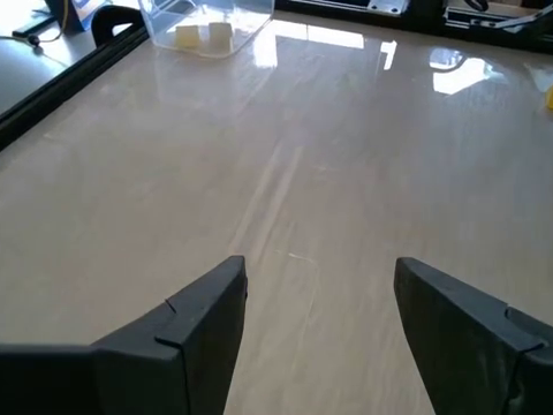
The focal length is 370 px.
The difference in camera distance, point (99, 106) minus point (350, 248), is 0.116m.
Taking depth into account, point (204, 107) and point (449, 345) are 0.377m apart.
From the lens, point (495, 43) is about 0.521m away.
